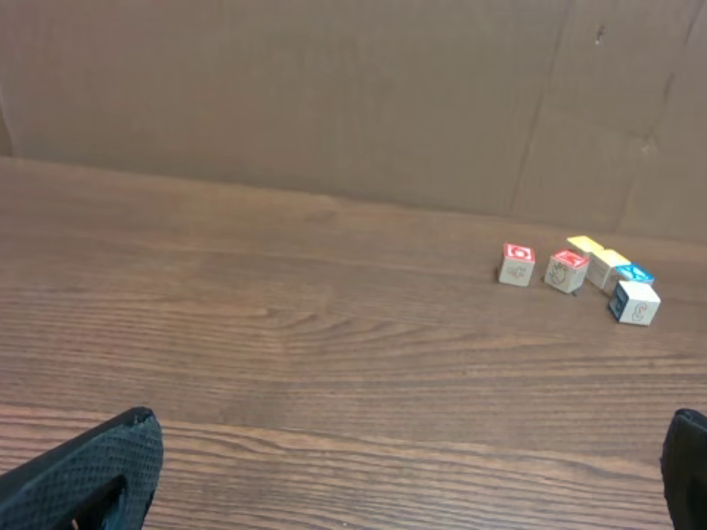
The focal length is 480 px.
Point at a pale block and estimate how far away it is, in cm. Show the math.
Position in the image: (634, 301)
Endpoints: (632, 323), (637, 283)
Apparent size = √((637 - 632)² + (323 - 283)²) = 40 px
Real size ≈ 3.7 cm
Distance = focal length × real size / apparent size = 480 × 3.7 / 40 = 44.4 cm
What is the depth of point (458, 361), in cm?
37.1
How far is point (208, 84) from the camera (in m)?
0.556
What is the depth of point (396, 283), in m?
0.457
